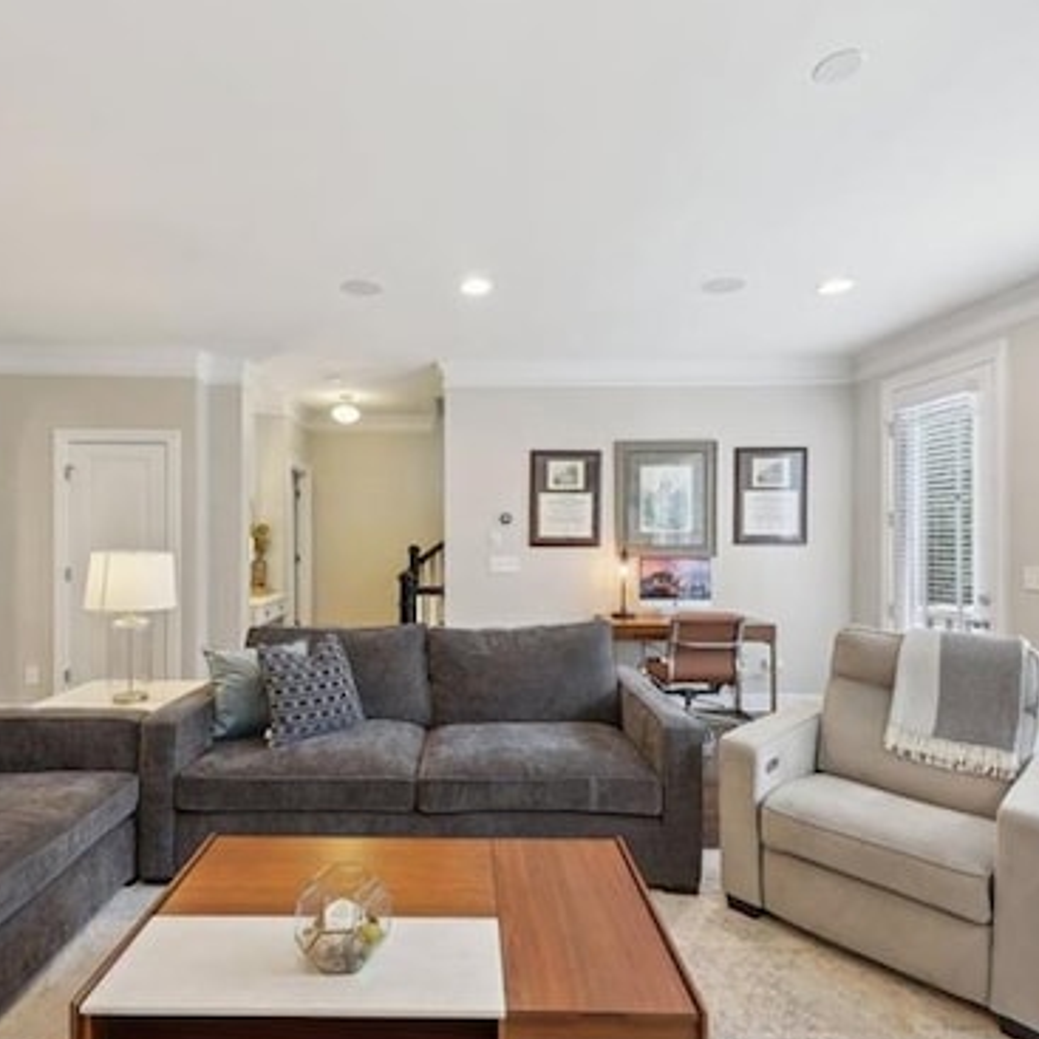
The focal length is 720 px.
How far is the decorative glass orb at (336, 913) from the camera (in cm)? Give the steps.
Edges: (341, 864), (341, 975)
Physical size ~ 23.0 cm
Apparent size = 975 - 864 = 111 px
Depth = focal length * physical size / apparent size = 720 * 23.0 / 111 = 149.2 cm
